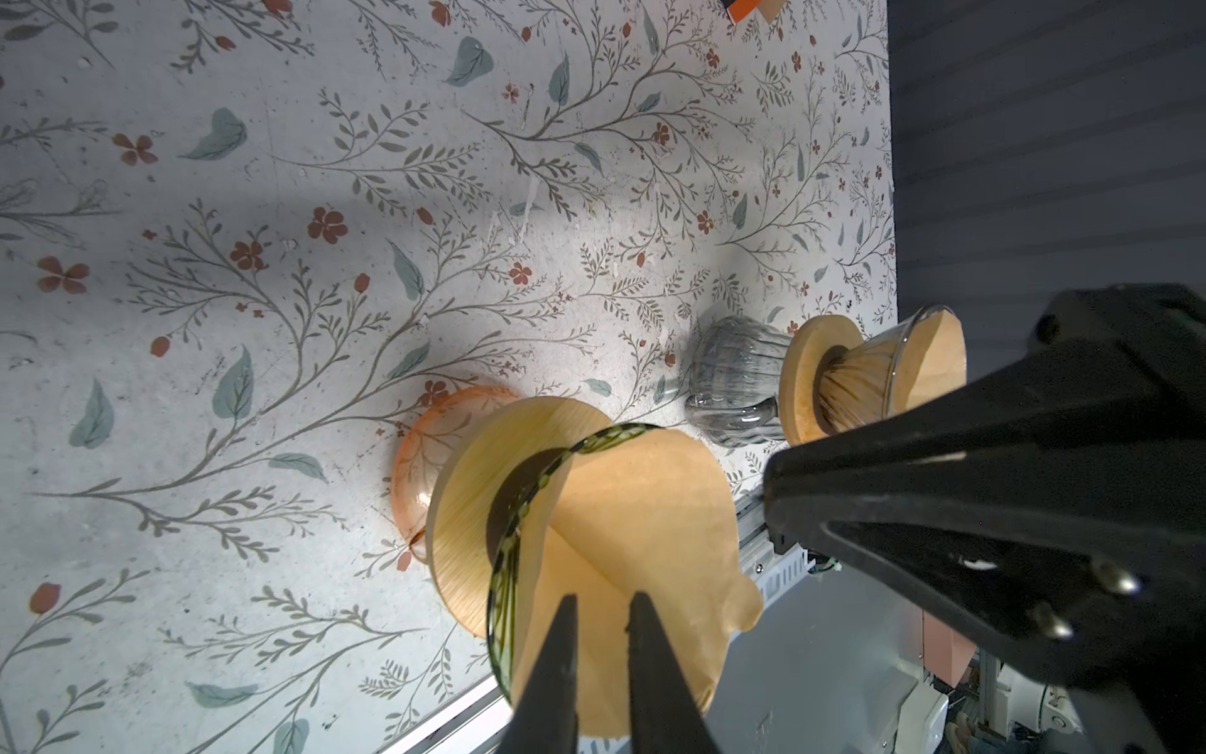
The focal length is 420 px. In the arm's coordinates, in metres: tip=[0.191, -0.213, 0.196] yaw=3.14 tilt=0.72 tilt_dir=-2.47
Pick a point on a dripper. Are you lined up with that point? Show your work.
Dripper: at (457, 516)
Going straight down, the gripper lands at: (534, 564)
Error right in the image ≈ -0.006 m
Error up in the image ≈ -0.001 m
Image right, in the arm's axes = (cos(yaw), sin(yaw)) = (cos(3.14), sin(3.14)) = (-1.000, 0.002)
Image up, in the arm's axes = (-sin(yaw), cos(yaw)) = (-0.002, -1.000)
Move = error right · image right + error up · image up = -0.006 · (-1.000, 0.002) + (-0.001) · (-0.002, -1.000) = (0.006, 0.001) m
Target = tip + move = (0.191, -0.213) + (0.006, 0.001) = (0.197, -0.212) m
Distance to move = √(0.006² + 0.001²) = 0.006 m
Lined up (within 0.02 m)? 0.006 < 0.02, so yes
